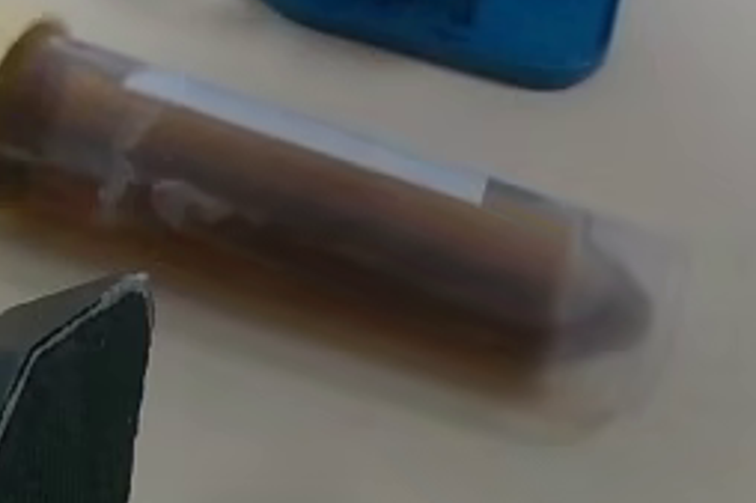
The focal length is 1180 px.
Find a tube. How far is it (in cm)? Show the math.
Pixel: (444, 266)
Endpoints: (256, 304), (322, 122)
Apparent span = sqrt((322 - 256)^2 + (304 - 122)^2) = 194 px
Actual span: about 3.0 cm
Distance from the camera = focal length * actual span / apparent span = 1180 * 3.0 / 194 = 18.2 cm
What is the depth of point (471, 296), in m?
0.171
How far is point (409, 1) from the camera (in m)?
0.232
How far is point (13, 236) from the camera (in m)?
0.188
